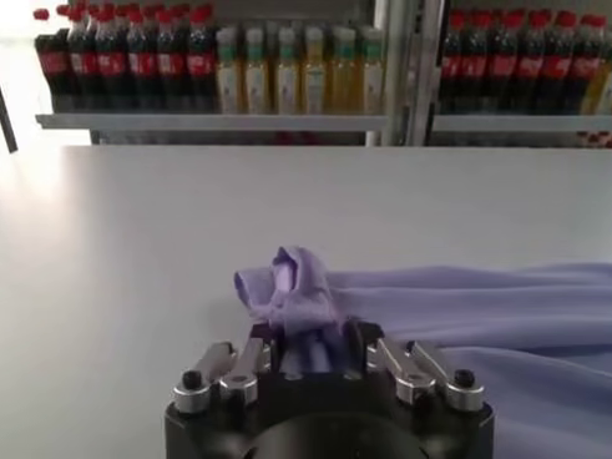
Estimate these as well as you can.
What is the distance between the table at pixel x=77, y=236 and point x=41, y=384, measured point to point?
About 0.16 meters.
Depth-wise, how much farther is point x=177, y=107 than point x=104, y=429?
About 0.86 meters.
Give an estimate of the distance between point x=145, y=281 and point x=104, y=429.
About 0.12 meters.
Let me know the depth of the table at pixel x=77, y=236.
About 0.33 meters.
